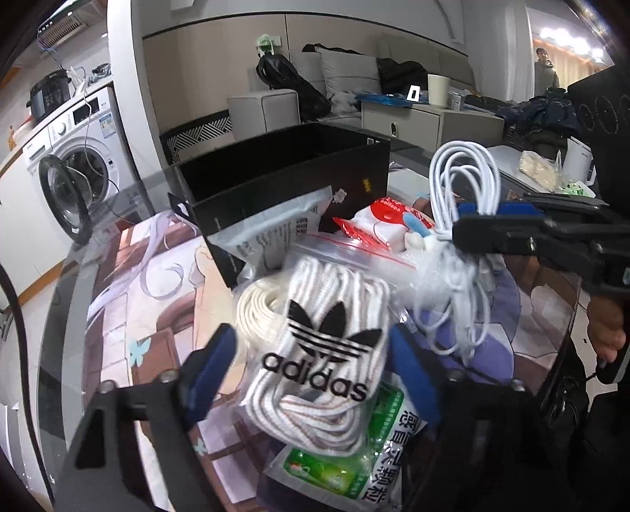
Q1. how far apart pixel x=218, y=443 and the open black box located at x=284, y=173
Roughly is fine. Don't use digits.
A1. Seventeen centimetres

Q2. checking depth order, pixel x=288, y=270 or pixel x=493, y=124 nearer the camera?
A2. Pixel x=288, y=270

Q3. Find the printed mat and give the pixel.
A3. x=150, y=299

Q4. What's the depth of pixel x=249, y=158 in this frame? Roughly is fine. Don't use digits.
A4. Twenty-four centimetres

